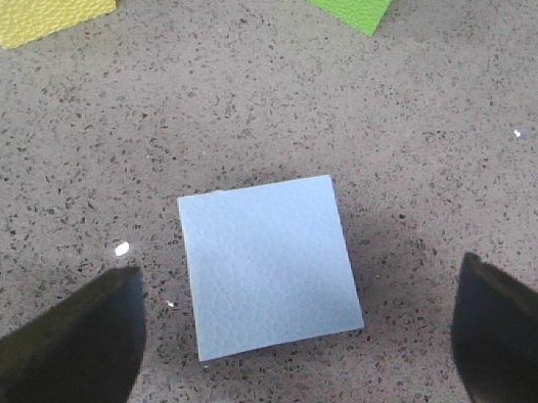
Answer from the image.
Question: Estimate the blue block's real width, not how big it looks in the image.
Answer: 59 millimetres

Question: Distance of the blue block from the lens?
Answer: 183 millimetres

